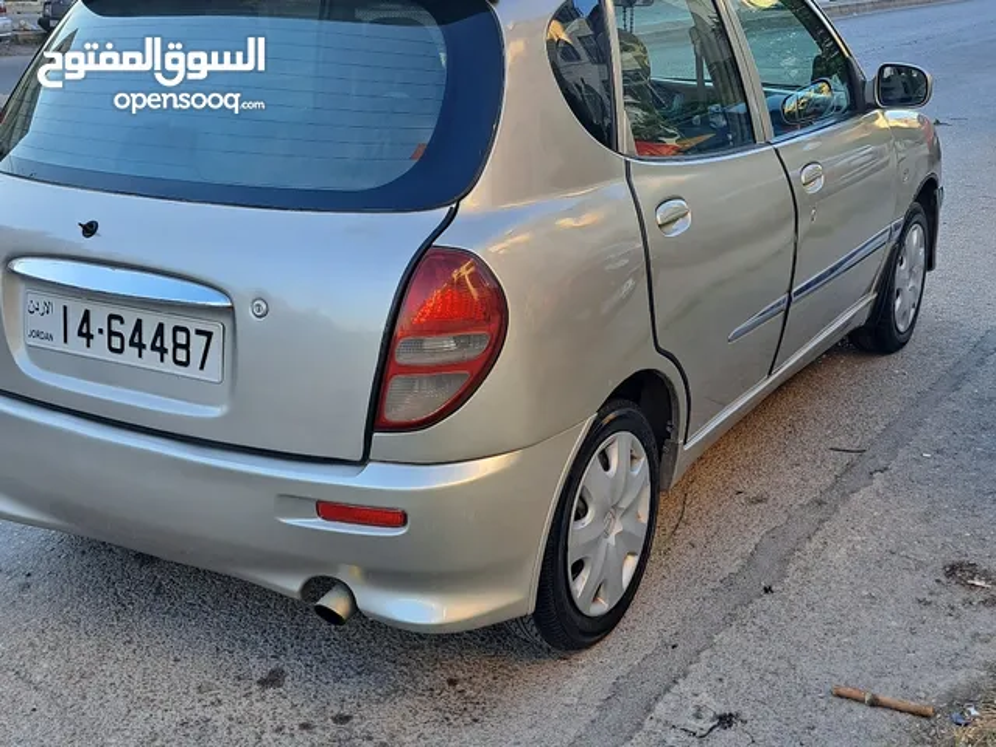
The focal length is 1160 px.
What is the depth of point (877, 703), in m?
2.80
